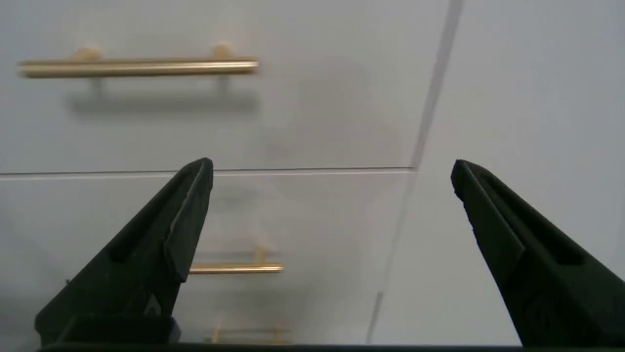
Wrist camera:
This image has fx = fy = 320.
- lens-to-pixel (x=467, y=124) distance: 29.0 cm
- sensor-to-pixel (x=176, y=236) distance: 8.8 cm
- camera proximity pixel (x=484, y=222) vs pixel (x=16, y=261): pixel (x=484, y=222)
- nearest pick (pixel (x=523, y=216), pixel (x=102, y=217)): pixel (x=523, y=216)
- measured distance pixel (x=484, y=222) to pixel (x=315, y=259): 34.6 cm
